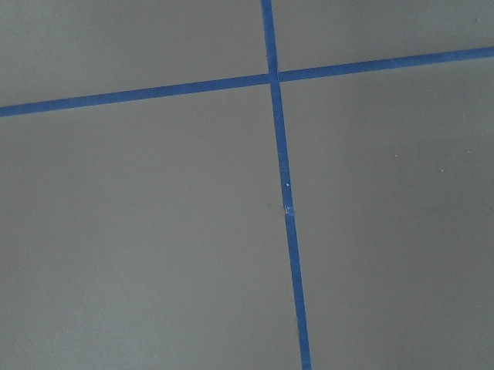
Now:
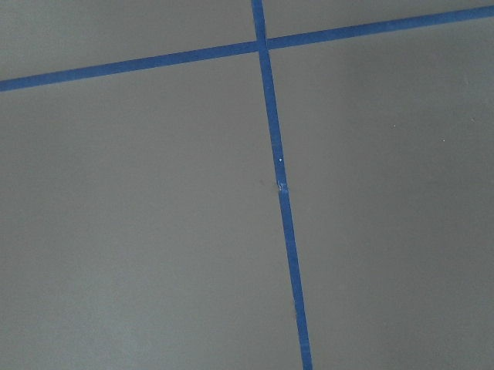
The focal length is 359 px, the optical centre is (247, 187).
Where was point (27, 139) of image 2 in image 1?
[48, 158]
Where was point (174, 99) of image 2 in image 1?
[190, 125]
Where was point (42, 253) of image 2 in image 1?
[57, 266]
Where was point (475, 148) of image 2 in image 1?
[471, 179]
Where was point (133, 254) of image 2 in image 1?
[145, 270]
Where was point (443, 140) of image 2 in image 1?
[441, 171]
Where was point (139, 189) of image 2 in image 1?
[153, 208]
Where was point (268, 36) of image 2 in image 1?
[280, 69]
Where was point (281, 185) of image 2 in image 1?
[287, 208]
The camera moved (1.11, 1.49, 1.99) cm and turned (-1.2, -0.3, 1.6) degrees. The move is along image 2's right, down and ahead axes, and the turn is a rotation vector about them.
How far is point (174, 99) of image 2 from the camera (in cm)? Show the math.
In image 1: (190, 125)
Lens distortion: small
Corrected for the turn = (190, 125) rotated by (1.2, 0.3, -1.6) degrees = (190, 119)
Disparity in y = 119 − 99 = 20 px
Pixels from centre = 119 − 187 = -68 px
Depth = (focal length × move down − pixels from centre × move ahead) / disparity = (359 × 1.49 − (-68) × 1.99) / 20 = (534.91 − (-135.32)) / 20 = 670.23 / 20 = 33.5 cm
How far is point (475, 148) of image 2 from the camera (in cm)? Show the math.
In image 1: (471, 179)
Lens distortion: small
Corrected for the turn = (471, 179) rotated by (1.2, 0.3, -1.6) degrees = (473, 165)
Disparity in y = 165 − 148 = 17 px
Pixels from centre = 165 − 187 = -22 px
Depth = (focal length × move down − pixels from centre × move ahead) / disparity = (359 × 1.49 − (-22) × 1.99) / 17 = (534.91 − (-43.78)) / 17 = 578.69 / 17 = 34.0 cm
